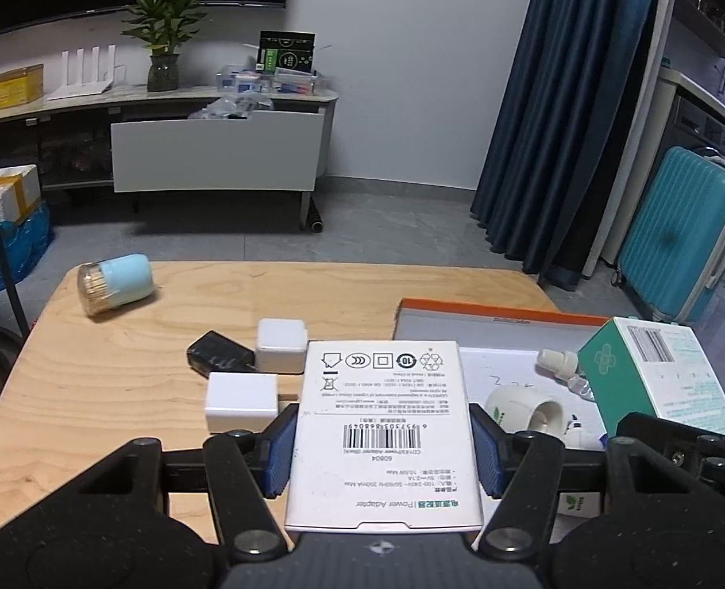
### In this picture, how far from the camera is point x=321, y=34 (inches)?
51.9 inches.

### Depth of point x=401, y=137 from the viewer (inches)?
63.4 inches.

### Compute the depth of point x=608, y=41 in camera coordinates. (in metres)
0.947 metres.

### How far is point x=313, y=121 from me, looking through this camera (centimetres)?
107.3 centimetres.

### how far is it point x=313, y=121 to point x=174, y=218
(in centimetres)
59.8 centimetres.

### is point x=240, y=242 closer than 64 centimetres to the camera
No.

